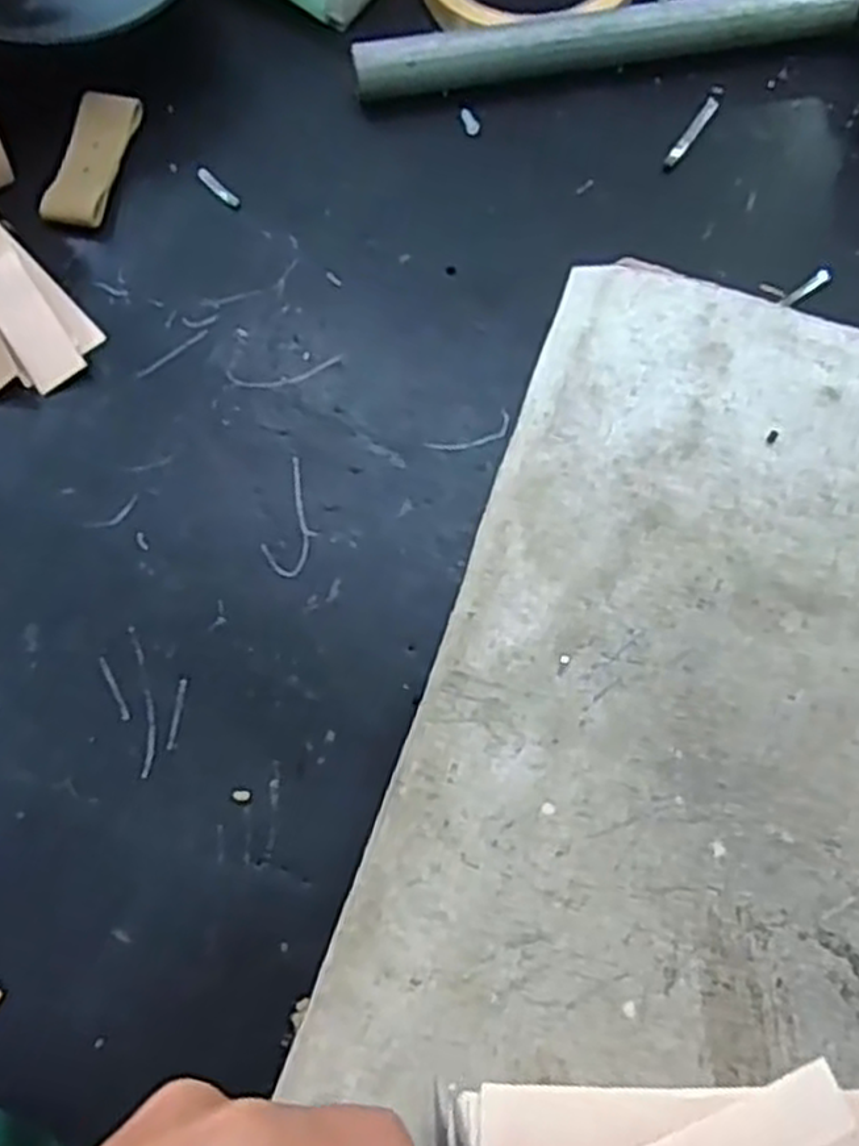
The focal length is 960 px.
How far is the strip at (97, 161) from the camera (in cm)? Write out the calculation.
Endpoints: (116, 95), (66, 226)
Actual size ≈ 5.4 cm
Size in pixels = sqrt((116 - 66)^2 + (226 - 95)^2) = 140 px
Distance from the camera = focal length * actual size / size in pixels = 960 * 5.4 / 140 = 37.0 cm
